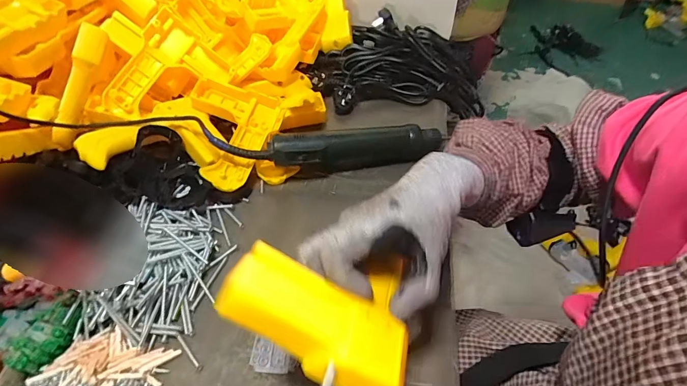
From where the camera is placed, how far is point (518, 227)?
37.9 centimetres

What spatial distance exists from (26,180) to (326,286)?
0.364m

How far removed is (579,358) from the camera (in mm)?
296

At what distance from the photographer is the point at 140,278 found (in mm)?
365

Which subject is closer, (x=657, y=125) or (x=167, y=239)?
(x=657, y=125)

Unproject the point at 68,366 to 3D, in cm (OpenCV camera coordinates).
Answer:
(-23.0, 14.6, 32.0)

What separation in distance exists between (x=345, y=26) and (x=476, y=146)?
0.353 meters

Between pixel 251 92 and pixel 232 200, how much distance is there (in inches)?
6.20

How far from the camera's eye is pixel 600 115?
1.175 feet

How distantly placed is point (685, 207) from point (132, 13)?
2.029 ft

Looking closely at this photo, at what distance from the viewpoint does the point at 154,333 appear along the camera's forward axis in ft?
1.134

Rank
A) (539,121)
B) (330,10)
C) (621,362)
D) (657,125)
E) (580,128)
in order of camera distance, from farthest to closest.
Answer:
(539,121), (330,10), (580,128), (657,125), (621,362)

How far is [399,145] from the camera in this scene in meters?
0.470

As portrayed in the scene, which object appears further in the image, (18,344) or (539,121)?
(539,121)

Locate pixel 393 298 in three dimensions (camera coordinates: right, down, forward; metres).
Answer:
(0.034, 0.073, 0.262)

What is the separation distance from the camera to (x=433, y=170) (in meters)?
0.321

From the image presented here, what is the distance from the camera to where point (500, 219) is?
14.26 inches

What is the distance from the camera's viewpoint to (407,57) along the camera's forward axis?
57.3 cm

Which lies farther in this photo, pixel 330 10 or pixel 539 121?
pixel 539 121

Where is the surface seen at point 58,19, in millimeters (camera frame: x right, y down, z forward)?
(-331, -202, 443)

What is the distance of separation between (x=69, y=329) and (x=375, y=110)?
17.46 inches

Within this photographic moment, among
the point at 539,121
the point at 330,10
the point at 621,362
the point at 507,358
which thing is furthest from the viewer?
the point at 539,121

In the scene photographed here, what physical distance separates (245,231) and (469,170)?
0.246 m
